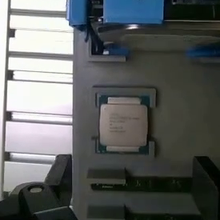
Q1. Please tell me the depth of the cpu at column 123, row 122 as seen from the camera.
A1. That's 11.0 inches.

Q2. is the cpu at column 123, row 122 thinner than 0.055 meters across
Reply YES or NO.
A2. YES.

